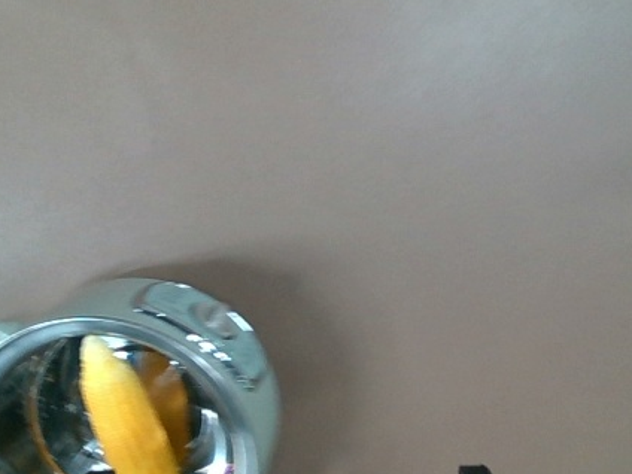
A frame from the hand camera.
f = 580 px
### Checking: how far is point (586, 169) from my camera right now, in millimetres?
Its depth is about 510 mm.

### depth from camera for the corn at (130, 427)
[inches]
Depth: 17.8 in.

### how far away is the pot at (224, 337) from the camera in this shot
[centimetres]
44.6 cm.

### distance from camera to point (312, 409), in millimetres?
557 mm from the camera.

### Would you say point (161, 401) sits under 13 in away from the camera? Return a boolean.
false

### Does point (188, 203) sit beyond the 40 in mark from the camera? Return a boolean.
false

